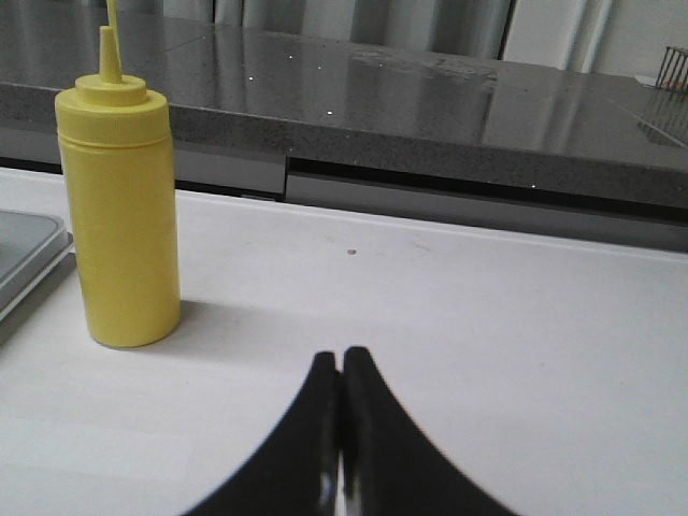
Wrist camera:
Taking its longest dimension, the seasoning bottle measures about 197 millimeters.
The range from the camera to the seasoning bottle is 288 millimeters.
